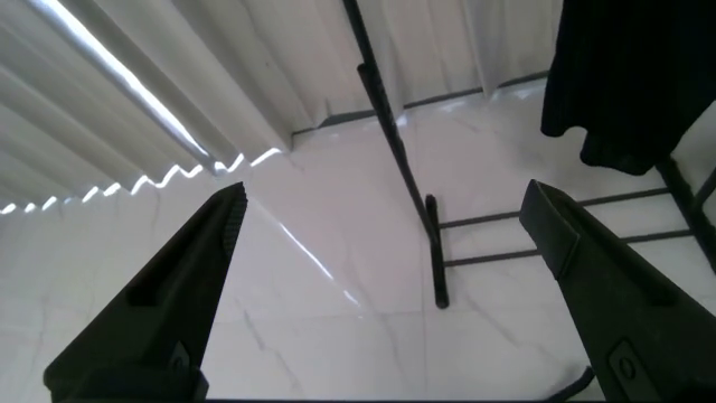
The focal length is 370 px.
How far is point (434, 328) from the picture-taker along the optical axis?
3.552 ft

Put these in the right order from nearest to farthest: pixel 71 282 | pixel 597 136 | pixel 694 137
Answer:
pixel 597 136 < pixel 694 137 < pixel 71 282

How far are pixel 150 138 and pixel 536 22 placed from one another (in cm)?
169.3

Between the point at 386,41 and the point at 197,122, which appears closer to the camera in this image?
the point at 386,41

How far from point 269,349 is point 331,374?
0.814ft

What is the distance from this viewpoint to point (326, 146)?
1669mm

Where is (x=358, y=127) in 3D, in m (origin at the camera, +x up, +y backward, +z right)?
(0.354, -1.659, 0.013)

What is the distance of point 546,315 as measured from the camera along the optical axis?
1.004 m

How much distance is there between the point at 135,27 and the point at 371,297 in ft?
3.999

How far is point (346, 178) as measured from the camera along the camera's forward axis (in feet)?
4.998

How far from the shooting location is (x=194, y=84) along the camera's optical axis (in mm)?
1430

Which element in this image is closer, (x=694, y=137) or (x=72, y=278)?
(x=694, y=137)

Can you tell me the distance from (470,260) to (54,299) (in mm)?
1909

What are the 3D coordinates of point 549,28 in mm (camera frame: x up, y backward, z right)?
(644, -1309, 710)

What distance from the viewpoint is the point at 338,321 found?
1196mm

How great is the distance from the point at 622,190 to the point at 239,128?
4.853 ft

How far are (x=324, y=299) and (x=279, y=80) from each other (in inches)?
36.29

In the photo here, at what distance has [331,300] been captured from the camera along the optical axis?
1247 mm

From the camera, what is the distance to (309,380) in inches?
44.18

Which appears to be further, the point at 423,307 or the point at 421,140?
the point at 421,140

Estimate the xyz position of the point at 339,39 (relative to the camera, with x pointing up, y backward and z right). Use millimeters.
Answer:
(610, -1334, -60)

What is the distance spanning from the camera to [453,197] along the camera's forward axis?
1.306 m

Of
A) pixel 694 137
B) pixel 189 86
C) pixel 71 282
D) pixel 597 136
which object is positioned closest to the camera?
pixel 597 136
